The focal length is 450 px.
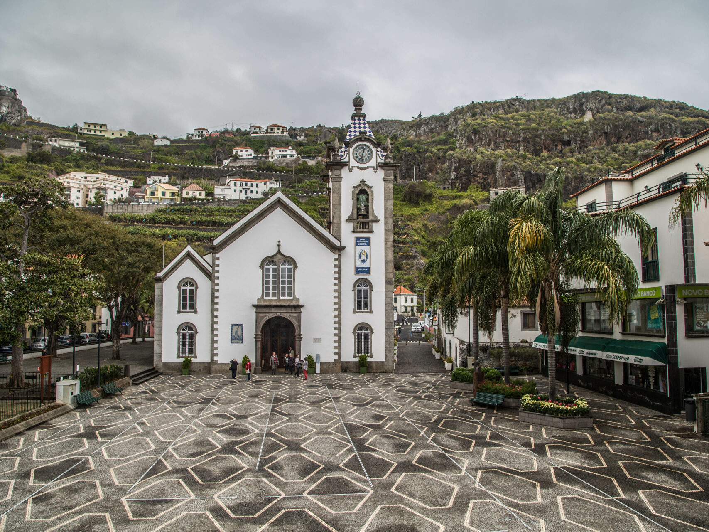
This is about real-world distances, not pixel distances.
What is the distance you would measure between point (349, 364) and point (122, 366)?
13.4 meters

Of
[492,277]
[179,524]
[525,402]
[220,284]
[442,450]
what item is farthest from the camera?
[220,284]

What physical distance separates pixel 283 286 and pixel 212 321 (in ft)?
16.1

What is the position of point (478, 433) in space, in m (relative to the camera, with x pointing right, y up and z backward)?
(4.23, -5.70, -15.34)

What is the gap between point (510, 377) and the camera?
2666 cm

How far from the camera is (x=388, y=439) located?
48.0 ft

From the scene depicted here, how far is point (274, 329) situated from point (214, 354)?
4012 millimetres

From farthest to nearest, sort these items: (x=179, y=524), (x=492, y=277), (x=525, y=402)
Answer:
(x=492, y=277)
(x=525, y=402)
(x=179, y=524)

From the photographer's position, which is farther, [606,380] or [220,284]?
[220,284]

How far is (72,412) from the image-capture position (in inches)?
725

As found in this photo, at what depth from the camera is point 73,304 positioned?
21.1m

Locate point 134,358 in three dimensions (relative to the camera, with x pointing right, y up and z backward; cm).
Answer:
(-1627, -689, -3360)

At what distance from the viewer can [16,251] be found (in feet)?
75.4

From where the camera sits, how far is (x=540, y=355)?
29.0 meters

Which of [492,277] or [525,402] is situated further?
[492,277]

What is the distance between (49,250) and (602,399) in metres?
32.5

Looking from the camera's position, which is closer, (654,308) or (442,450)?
(442,450)

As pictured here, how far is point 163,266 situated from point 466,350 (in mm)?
25242

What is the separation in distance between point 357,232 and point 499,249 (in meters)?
13.1

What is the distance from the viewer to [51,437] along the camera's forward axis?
14818mm

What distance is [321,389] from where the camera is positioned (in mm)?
23767

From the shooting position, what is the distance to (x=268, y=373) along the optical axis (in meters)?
28.6

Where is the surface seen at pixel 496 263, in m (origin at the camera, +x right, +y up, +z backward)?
(5.89, 0.11, -18.69)
